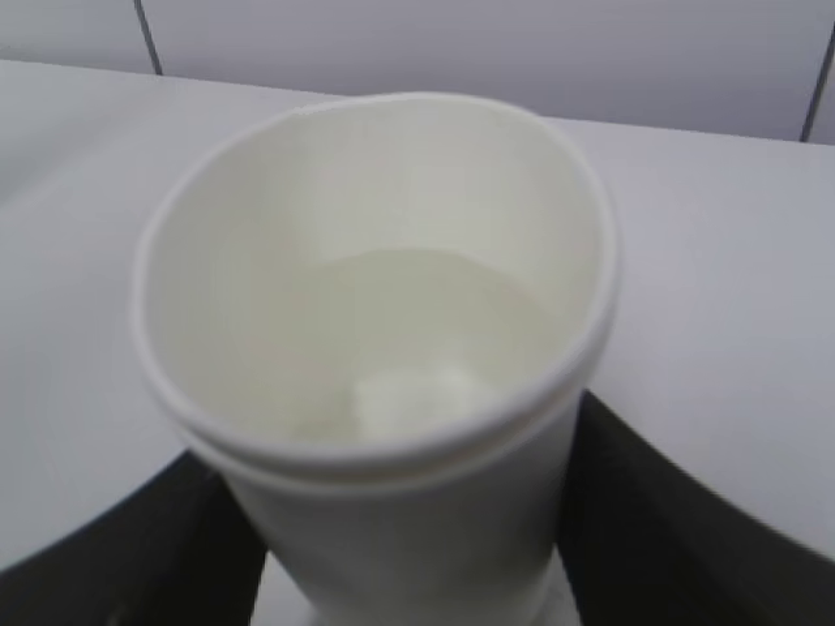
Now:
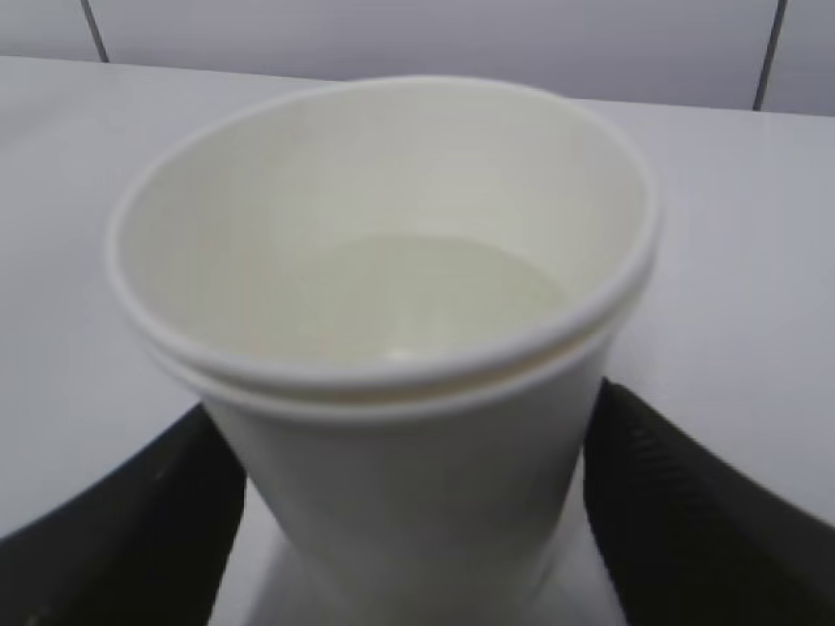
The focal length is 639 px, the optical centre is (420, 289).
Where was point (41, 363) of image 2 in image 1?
[106, 382]
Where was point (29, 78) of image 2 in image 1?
[86, 89]
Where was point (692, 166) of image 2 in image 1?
[735, 202]
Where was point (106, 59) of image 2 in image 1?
[159, 71]
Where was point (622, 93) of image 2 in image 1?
[666, 120]
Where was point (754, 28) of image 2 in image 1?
[803, 61]
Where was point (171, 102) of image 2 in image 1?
[222, 118]
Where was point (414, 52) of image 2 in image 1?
[458, 73]
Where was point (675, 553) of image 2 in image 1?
on the gripper
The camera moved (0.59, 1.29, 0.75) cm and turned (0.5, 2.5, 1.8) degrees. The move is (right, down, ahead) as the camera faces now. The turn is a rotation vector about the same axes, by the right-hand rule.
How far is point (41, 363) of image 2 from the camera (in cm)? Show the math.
In image 1: (106, 382)
Lens distortion: small
With the camera's turn undone = (106, 382) rotated by (-0.5, -2.5, -1.8) degrees = (73, 400)
Parallax in y = 400 - 363 = 37 px
Pixels from centre = 400 - 289 = 111 px
Depth = (focal length * move down - pixels from centre * move ahead) / parallax = (639 * 1.29 - 111 * 0.75) / 37 = (824.31 - 83.25) / 37 = 741.06 / 37 = 20.0 cm
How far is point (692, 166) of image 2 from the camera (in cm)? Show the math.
In image 1: (735, 202)
Lens distortion: small
With the camera's turn undone = (735, 202) rotated by (-0.5, -2.5, -1.8) degrees = (698, 200)
Parallax in y = 200 - 166 = 34 px
Pixels from centre = 200 - 289 = -89 px
Depth = (focal length * move down - pixels from centre * move ahead) / parallax = (639 * 1.29 - (-89) * 0.75) / 34 = (824.31 - (-66.75)) / 34 = 891.06 / 34 = 26.2 cm
